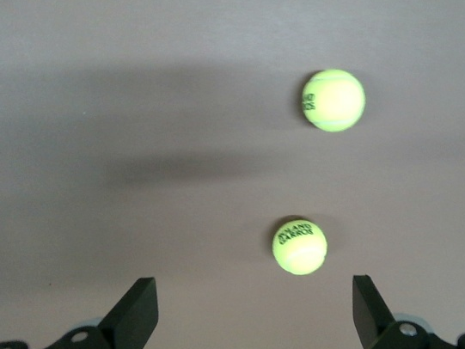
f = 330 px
Operator: Before the grasp: does the ball @ (333, 95) fit within a 1 inch grip aperture? Yes or no?
Robot: no
